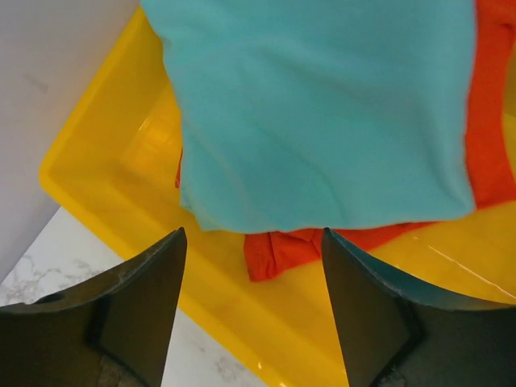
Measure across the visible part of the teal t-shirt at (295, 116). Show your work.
Physical size ≈ 18.1 cm
Edges: (182, 116), (465, 116)
Size in pixels = 465 − 182 = 283 px
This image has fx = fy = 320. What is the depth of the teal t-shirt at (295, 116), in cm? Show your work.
Distance = focal length × physical size / size in pixels = 320 × 18.1 / 283 = 20.5 cm
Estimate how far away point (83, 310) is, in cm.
6.3
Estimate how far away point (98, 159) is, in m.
0.27
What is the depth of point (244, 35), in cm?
21.4
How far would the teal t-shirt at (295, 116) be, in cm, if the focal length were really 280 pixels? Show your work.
Distance = focal length × physical size / size in pixels = 280 × 18.1 / 283 = 17.9 cm
